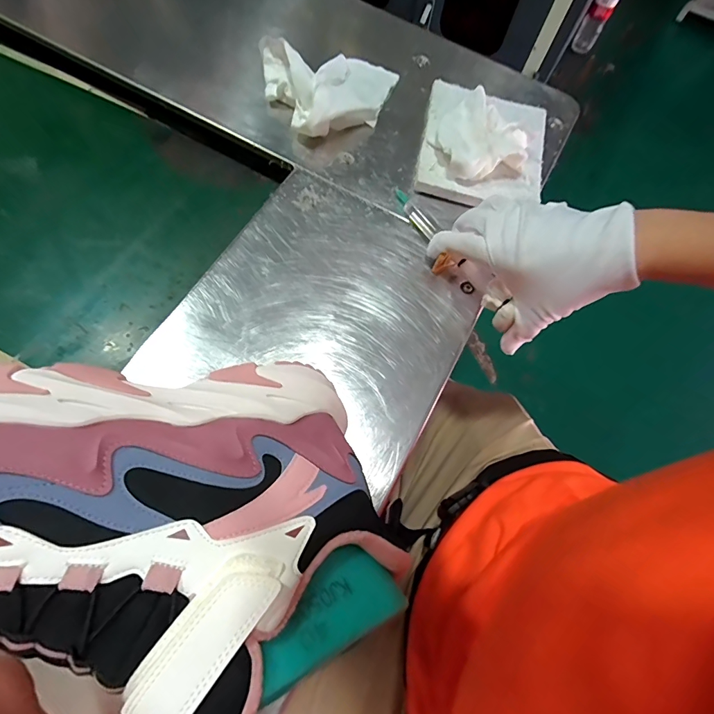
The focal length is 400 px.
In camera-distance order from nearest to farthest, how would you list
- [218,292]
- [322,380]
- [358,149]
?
1. [322,380]
2. [218,292]
3. [358,149]

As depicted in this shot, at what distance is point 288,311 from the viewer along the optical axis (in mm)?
357

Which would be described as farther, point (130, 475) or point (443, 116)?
point (443, 116)

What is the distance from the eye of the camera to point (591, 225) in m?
0.296

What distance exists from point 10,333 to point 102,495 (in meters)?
0.296

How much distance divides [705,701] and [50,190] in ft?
2.000

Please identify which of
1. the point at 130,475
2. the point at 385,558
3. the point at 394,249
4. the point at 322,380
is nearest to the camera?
the point at 130,475

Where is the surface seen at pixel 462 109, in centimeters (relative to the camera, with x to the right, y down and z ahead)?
(11.1, -25.9, 41.6)

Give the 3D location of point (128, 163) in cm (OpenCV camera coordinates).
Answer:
(-24.7, -20.9, 43.0)

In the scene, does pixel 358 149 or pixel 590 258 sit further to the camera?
pixel 358 149

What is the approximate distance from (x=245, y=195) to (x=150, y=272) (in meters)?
0.132

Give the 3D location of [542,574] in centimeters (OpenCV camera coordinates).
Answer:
(11.5, 13.5, 24.7)

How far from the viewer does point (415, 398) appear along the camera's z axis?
341mm

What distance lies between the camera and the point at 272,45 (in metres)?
0.436

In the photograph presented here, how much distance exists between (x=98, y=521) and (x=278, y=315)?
22.2 cm

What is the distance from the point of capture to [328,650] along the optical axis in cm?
17.4

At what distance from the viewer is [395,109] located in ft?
1.501

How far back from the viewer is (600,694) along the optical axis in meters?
0.176

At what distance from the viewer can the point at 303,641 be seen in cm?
17.2

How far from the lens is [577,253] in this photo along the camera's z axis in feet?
0.973

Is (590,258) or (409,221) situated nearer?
(590,258)

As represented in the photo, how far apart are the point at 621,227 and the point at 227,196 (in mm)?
370

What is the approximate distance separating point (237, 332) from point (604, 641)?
31.1 centimetres
